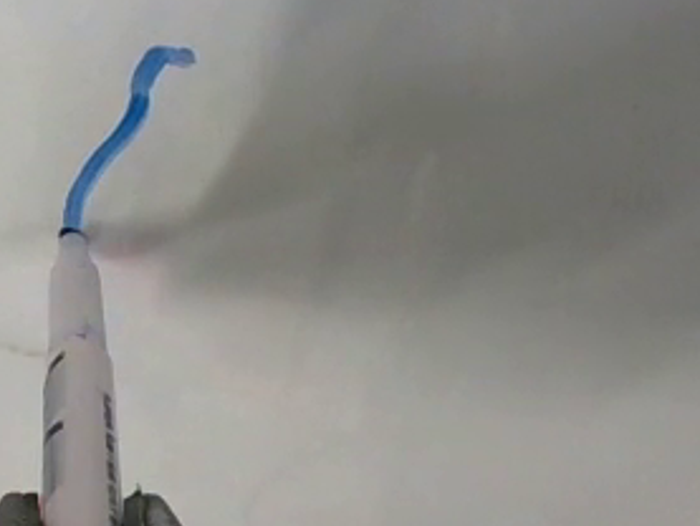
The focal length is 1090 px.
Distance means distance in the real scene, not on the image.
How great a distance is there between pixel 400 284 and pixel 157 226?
0.041m

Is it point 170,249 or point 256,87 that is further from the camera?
point 170,249

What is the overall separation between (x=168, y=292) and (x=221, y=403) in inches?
1.18

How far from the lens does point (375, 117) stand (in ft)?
0.535

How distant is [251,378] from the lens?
0.202m

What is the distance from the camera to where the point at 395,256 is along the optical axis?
181 millimetres

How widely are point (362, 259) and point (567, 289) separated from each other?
1.27 inches

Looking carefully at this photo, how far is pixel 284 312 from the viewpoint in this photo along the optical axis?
0.190 meters

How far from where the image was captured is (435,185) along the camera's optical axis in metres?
0.171

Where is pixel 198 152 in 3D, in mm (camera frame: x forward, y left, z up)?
(167, 23, 17)

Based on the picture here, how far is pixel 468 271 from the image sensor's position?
0.601ft

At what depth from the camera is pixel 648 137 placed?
6.51 inches

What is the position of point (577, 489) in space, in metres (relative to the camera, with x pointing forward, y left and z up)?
(0.221, -0.043, -0.044)

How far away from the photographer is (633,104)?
0.162 meters

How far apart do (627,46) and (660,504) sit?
0.340 feet

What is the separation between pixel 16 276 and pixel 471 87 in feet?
0.270

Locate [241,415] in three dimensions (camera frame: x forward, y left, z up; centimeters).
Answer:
(21.0, 2.1, -2.9)

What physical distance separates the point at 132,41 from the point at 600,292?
0.275 ft

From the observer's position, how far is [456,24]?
15.3 cm
